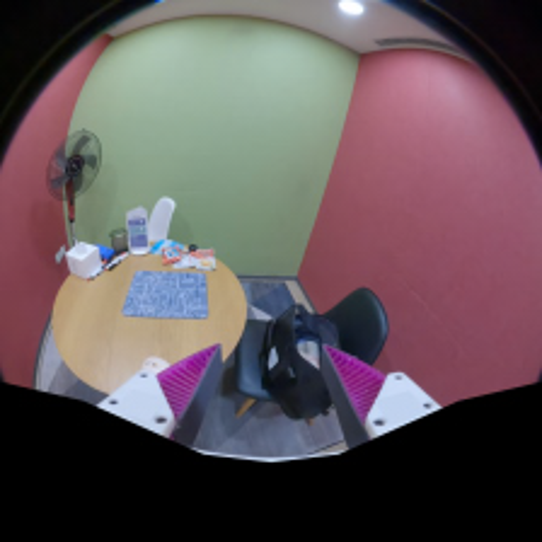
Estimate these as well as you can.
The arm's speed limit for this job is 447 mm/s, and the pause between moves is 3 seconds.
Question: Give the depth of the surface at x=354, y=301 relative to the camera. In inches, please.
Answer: Roughly 35.7 in.

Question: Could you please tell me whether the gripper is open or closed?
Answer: It is open.

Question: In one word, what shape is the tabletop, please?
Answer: Round

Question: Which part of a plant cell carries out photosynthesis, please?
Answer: The chloroplast

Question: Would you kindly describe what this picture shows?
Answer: A gripper with pink ridged fingers faces a small room with green and red walls, where a wooden table holds a patterned mat and assorted items, with a fan behind it and a dark chair with a black bag nearby.

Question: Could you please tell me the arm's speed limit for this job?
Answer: The arm's speed limit is 447 mm/s.

